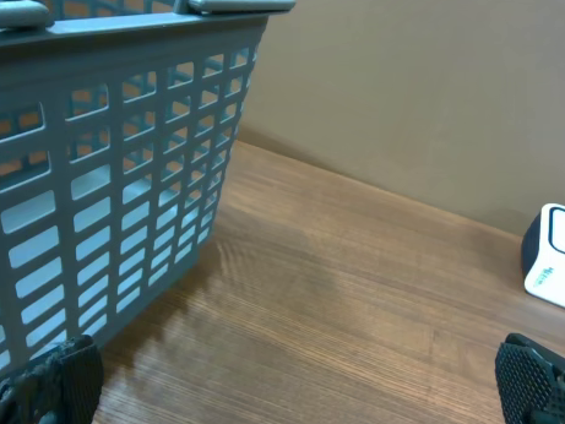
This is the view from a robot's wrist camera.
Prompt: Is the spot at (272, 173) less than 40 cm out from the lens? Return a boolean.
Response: false

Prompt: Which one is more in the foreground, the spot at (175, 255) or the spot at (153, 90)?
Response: the spot at (153, 90)

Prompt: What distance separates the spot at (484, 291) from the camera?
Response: 50.1 cm

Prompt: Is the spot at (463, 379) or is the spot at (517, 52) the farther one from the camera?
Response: the spot at (517, 52)

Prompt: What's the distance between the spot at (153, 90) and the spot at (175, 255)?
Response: 17.5 cm

